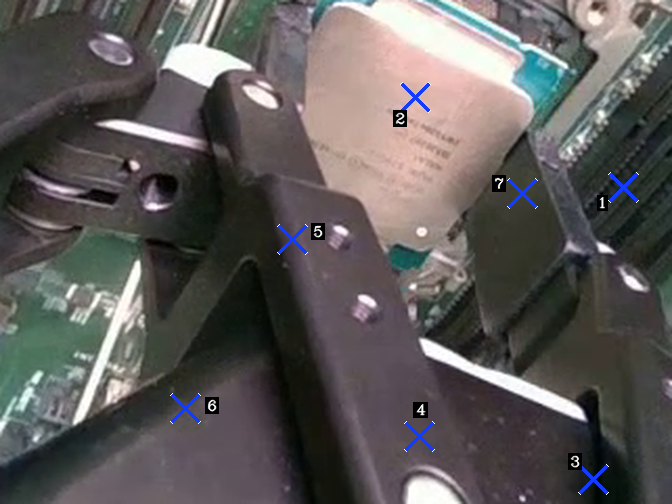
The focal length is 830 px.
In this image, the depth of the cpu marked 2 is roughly 14.3 centimeters.
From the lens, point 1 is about 17.5 centimeters away.
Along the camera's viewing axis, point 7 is 14.2 centimeters out.
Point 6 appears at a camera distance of 6.8 centimeters.
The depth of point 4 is 6.8 centimeters.
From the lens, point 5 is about 8.2 centimeters away.
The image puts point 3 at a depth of 8.6 centimeters.
